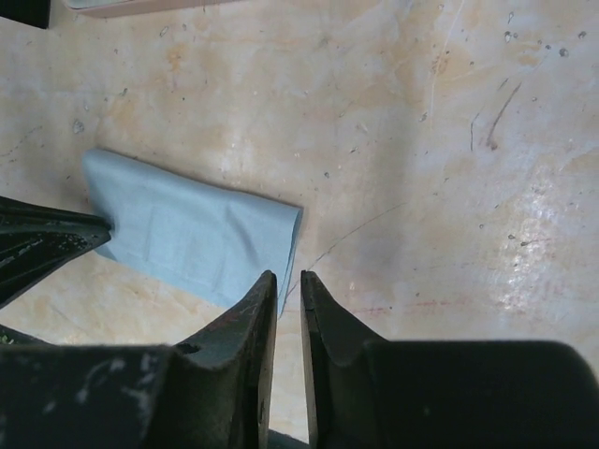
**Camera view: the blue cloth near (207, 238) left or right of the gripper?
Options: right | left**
left

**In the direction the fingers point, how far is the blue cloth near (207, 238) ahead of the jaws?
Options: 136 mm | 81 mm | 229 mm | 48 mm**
48 mm

